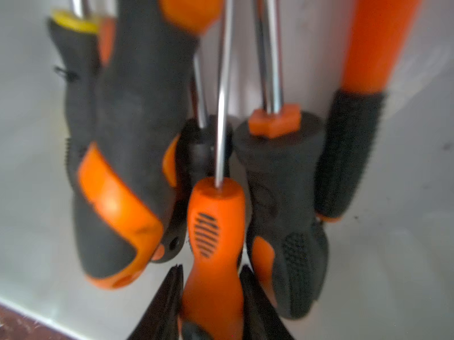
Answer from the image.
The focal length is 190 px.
How far are the pincers' tips from the slim orange screwdriver at (212, 300)? Report lengths in inches. Answer: My estimate: 1.1 in.
